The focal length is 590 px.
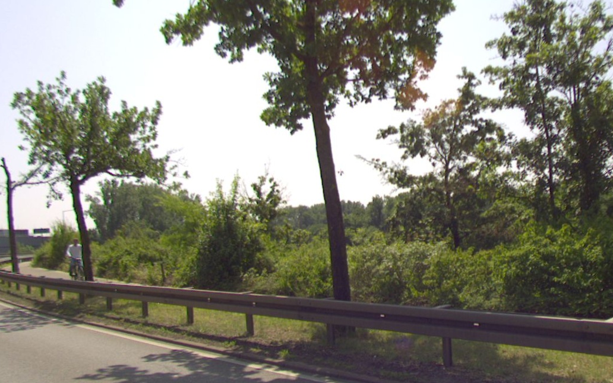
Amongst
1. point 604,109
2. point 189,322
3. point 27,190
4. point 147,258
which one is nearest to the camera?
point 604,109

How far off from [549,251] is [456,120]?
33.7 feet

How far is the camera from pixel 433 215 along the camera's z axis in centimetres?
1817

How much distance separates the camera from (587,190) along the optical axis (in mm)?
11382

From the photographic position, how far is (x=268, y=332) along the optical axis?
32.0 feet

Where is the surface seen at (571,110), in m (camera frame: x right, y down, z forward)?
(5.72, -1.72, 12.35)

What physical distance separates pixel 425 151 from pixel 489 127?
2.43 meters

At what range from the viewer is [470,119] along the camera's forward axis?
19.1 m

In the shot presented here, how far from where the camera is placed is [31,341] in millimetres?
10633

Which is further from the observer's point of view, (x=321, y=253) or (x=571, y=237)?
(x=321, y=253)

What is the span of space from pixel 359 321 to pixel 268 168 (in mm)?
18006

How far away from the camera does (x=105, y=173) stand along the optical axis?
18738 millimetres

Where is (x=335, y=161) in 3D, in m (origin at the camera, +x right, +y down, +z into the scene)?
(0.45, -0.44, 8.97)

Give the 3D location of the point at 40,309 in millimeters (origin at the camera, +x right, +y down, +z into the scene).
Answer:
(-6858, 3015, 16303)

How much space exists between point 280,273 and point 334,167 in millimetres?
8688

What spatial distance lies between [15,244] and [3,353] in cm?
1927

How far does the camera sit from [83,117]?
60.7ft

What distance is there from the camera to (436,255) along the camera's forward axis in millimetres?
12486

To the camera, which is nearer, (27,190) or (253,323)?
(253,323)

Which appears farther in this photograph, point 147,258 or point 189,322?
point 147,258

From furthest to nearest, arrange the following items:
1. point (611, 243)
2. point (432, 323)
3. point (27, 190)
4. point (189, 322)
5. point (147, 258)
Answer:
point (27, 190) → point (147, 258) → point (189, 322) → point (611, 243) → point (432, 323)

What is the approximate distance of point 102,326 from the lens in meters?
12.2

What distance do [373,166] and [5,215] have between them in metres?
16.5
